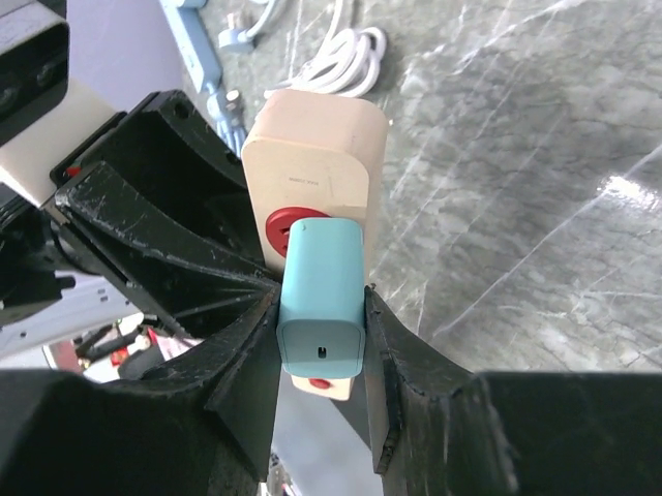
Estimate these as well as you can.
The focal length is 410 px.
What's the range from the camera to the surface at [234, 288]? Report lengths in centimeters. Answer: It's 18.9 cm away.
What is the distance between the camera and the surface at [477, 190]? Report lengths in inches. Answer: Estimated at 10.3 in.
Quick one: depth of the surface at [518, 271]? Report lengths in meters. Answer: Depth: 0.253 m.
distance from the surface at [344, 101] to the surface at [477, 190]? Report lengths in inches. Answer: That's roughly 5.8 in.
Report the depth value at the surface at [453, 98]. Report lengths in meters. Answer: The depth is 0.256 m.
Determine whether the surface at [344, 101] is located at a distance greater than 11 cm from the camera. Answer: yes
